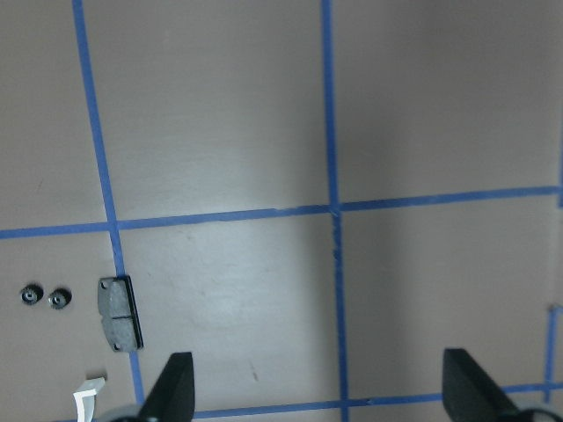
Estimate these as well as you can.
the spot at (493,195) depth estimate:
437mm
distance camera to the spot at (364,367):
476mm
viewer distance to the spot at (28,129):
421mm
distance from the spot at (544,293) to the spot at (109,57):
532mm
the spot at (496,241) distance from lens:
447mm
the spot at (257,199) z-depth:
437mm
